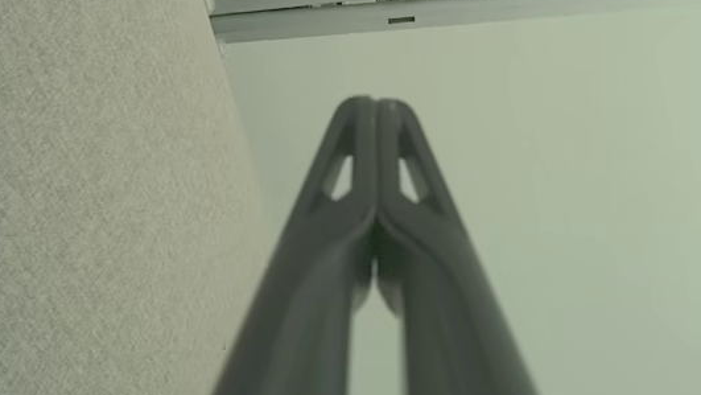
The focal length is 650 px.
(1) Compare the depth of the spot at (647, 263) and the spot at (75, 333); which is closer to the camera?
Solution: The spot at (75, 333)
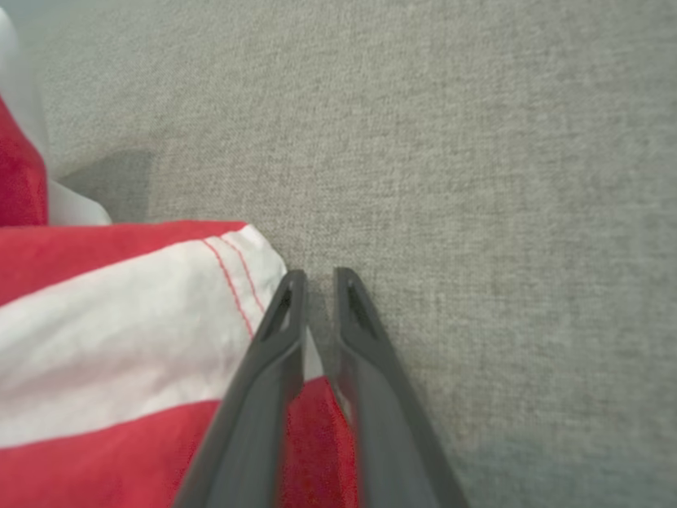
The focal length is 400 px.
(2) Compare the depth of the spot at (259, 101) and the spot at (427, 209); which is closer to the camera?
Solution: The spot at (427, 209)
